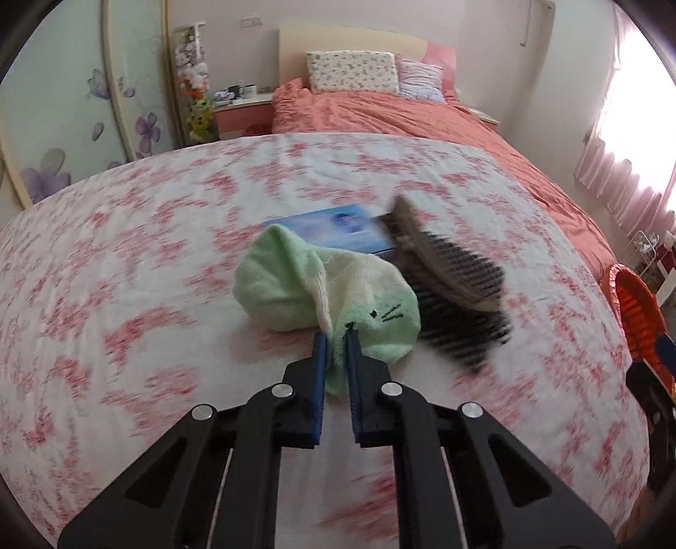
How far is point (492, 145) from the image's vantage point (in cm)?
116.4

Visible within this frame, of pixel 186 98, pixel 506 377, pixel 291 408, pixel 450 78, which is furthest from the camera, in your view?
pixel 450 78

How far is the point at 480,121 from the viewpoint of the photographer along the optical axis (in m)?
1.48

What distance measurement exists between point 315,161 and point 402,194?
0.10 metres

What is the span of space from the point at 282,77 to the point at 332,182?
194.5 centimetres

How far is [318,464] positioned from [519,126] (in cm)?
343.5

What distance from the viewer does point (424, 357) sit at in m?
0.14

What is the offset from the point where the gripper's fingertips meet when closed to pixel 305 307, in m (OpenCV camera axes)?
(-0.016, -0.019, 0.001)

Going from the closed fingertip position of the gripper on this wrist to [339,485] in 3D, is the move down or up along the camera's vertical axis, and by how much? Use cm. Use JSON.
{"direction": "down", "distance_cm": 6.2}

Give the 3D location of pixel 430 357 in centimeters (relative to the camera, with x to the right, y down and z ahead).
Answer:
(5.3, 4.6, 13.6)

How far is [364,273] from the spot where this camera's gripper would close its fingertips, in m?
0.04

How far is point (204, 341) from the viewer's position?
13.3cm

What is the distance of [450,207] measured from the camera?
0.23 meters

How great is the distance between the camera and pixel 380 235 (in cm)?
16.9

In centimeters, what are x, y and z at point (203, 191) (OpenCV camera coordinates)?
(-13.3, -8.4, 22.6)

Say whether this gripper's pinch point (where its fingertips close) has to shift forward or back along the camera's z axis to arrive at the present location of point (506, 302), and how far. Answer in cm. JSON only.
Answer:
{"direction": "forward", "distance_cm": 3.4}

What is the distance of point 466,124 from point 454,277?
1741 millimetres

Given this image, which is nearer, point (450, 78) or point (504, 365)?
point (504, 365)

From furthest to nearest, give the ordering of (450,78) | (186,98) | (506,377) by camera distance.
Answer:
(450,78), (186,98), (506,377)

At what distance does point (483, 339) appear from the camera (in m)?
0.14

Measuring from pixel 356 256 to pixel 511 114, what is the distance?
10.907 feet

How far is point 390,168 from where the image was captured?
0.27 metres

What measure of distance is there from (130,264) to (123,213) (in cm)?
9.5

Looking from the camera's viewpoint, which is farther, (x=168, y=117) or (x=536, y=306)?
(x=168, y=117)

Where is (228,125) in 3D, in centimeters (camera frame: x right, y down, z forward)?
(-76.9, -106.5, 150.6)

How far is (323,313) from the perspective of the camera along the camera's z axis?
0.403ft
